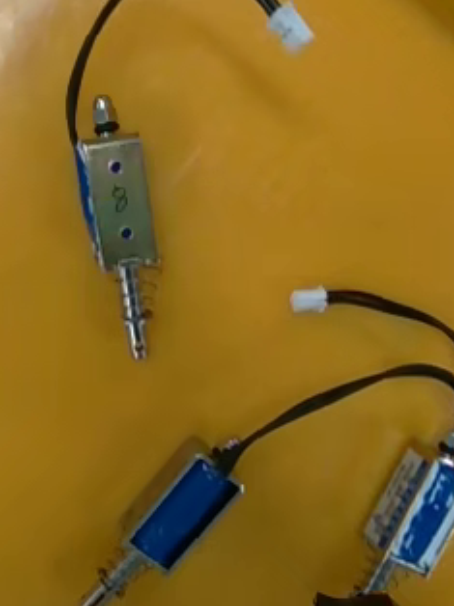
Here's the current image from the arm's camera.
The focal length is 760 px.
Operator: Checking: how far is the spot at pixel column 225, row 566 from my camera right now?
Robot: ~0.208m
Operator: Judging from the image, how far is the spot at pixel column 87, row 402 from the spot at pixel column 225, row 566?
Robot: ~0.059m
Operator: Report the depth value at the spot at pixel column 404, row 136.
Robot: ~0.197m
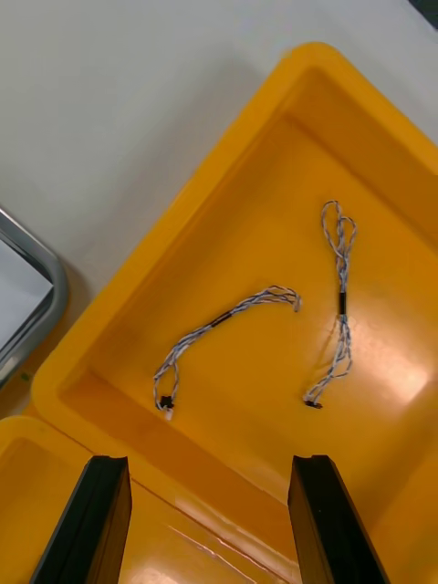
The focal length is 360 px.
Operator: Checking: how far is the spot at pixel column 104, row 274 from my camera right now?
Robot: ~0.294m
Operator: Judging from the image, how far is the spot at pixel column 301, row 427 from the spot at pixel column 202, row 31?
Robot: ~0.342m
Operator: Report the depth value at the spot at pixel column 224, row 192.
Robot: ~0.296m
